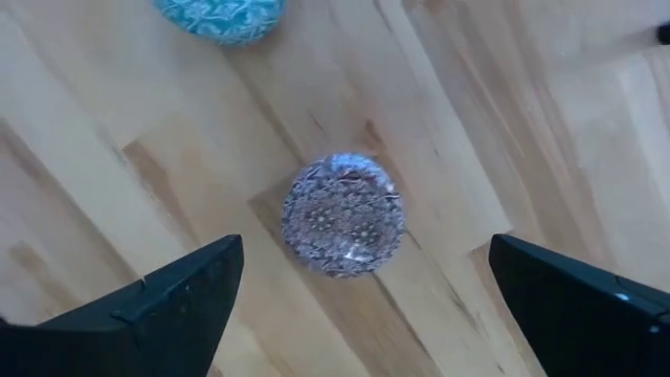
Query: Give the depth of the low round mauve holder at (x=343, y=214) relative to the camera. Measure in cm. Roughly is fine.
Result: Around 16 cm
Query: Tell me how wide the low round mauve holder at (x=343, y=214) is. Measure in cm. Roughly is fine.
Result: Around 6 cm
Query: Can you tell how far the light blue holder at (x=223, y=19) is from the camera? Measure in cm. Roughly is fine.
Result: Around 14 cm
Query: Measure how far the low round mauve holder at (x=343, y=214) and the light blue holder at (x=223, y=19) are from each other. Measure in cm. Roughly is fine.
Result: Around 10 cm
